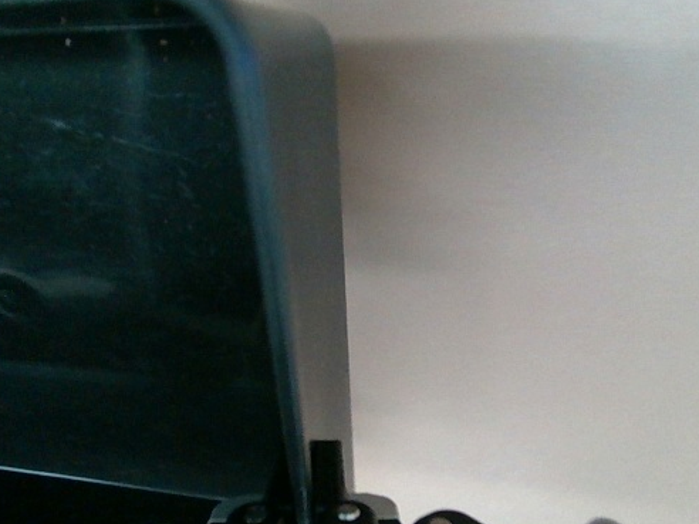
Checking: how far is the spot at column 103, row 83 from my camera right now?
Approximately 21.0cm.

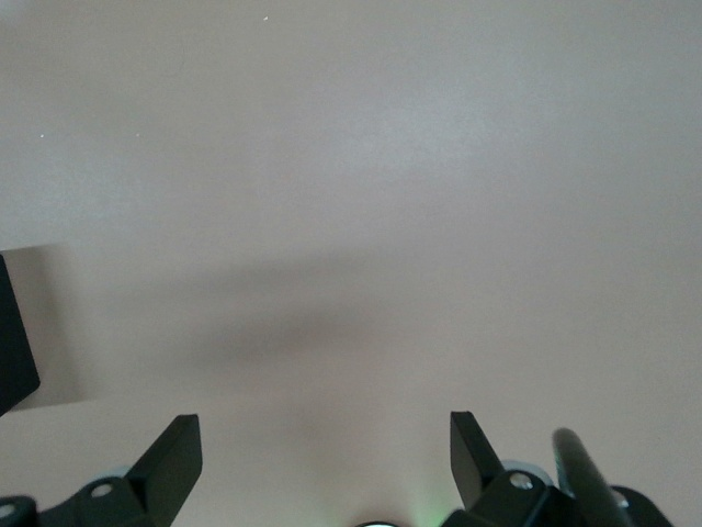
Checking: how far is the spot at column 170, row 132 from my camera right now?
Approximately 59.0cm.

